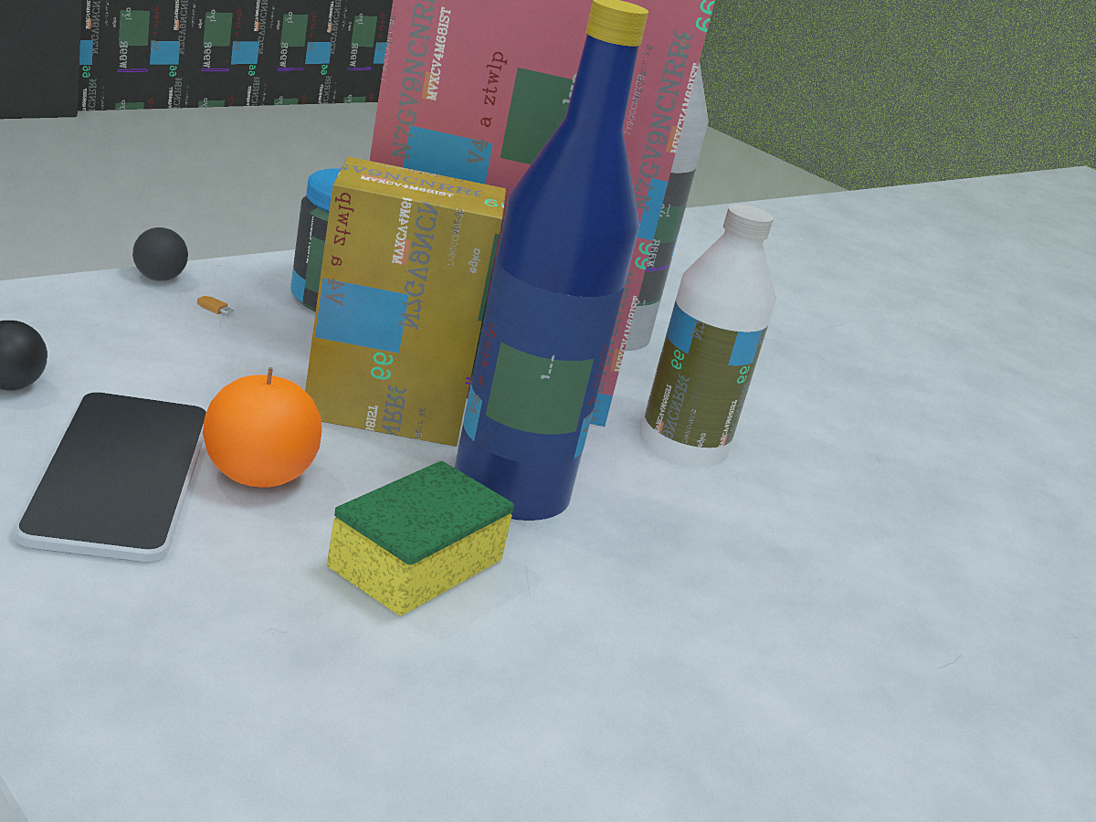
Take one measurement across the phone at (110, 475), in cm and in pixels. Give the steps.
Real size ≈ 8.1 cm
Edge pixels: (50, 457), (184, 499)
Size in pixels = √((184 − 50)² + (499 − 457)²) = 140 px
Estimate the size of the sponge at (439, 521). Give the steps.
Real size ≈ 9.7 cm
Edge pixels: (342, 576), (494, 491)
Size in pixels = √((494 − 342)² + (576 − 491)²) = 174 px
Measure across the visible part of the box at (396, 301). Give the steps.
Real size ≈ 16.9 cm
Edge pixels: (371, 430), (423, 171)
Size in pixels = √((423 − 371)² + (430 − 171)²) = 264 px
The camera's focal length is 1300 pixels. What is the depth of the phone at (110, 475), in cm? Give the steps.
Distance from the camera = focal length × real size ÷ size in pixels = 1300 × 8.1 ÷ 140 = 75.2 cm
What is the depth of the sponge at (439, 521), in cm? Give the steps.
Distance from the camera = focal length × real size ÷ size in pixels = 1300 × 9.7 ÷ 174 = 72.5 cm
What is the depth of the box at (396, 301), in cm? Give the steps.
Distance from the camera = focal length × real size ÷ size in pixels = 1300 × 16.9 ÷ 264 = 83.2 cm
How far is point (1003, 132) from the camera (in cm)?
388.4
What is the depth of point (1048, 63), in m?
3.747
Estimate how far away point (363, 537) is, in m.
0.684
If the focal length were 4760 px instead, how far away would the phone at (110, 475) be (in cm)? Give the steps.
Distance from the camera = focal length × real size ÷ size in pixels = 4760 × 8.1 ÷ 140 = 275.4 cm
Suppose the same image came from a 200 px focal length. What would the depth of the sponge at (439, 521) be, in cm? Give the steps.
Distance from the camera = focal length × real size ÷ size in pixels = 200 × 9.7 ÷ 174 = 11.1 cm
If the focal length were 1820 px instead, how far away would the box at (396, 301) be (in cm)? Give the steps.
Distance from the camera = focal length × real size ÷ size in pixels = 1820 × 16.9 ÷ 264 = 116.5 cm
